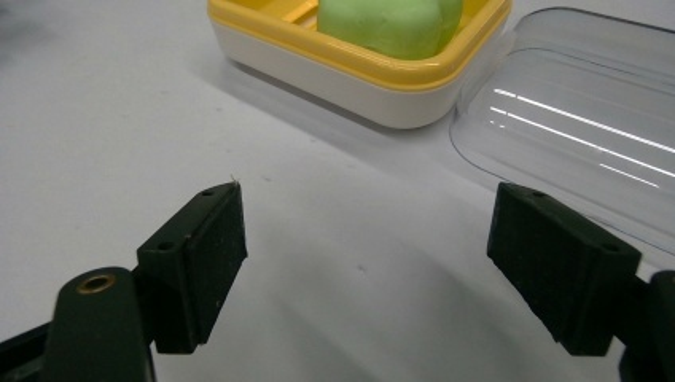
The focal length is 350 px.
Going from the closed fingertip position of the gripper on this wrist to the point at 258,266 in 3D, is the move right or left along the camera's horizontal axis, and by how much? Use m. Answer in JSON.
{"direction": "left", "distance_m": 0.036}

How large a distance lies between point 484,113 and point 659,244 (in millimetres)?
78

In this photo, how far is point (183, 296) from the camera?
65mm

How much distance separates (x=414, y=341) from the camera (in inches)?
4.10

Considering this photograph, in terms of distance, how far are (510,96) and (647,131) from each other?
5.5cm

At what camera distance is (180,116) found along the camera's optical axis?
170 millimetres

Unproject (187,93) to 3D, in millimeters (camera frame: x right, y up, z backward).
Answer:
(-78, 51, -180)

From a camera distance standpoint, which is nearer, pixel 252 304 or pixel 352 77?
pixel 252 304

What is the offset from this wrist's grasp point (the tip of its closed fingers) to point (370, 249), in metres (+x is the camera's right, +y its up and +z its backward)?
(0.003, -0.014, -0.010)

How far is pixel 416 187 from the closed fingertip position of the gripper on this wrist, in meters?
0.034

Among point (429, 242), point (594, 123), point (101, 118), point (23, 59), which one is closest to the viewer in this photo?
point (429, 242)

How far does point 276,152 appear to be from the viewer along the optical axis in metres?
0.152

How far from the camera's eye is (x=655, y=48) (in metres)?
0.175

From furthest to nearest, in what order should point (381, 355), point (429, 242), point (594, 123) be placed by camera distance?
point (594, 123)
point (429, 242)
point (381, 355)

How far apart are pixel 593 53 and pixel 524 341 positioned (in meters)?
0.157

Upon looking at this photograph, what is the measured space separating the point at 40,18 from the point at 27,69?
6.5 centimetres

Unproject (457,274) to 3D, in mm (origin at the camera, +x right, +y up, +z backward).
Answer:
(40, -28, -115)

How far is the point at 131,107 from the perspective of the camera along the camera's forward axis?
6.95 inches

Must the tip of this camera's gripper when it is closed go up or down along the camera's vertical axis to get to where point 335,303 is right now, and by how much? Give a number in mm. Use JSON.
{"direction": "down", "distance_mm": 30}

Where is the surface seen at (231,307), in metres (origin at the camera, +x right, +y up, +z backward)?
(-0.035, -0.039, -0.113)

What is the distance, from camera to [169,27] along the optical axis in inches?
8.69

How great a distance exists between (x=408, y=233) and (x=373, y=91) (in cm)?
5.5

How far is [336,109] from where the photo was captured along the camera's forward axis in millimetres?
165

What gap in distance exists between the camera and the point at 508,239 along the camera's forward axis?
8.8 cm

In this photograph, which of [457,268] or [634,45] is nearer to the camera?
[457,268]

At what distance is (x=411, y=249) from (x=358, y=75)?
0.068 metres

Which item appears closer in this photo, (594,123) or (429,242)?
(429,242)
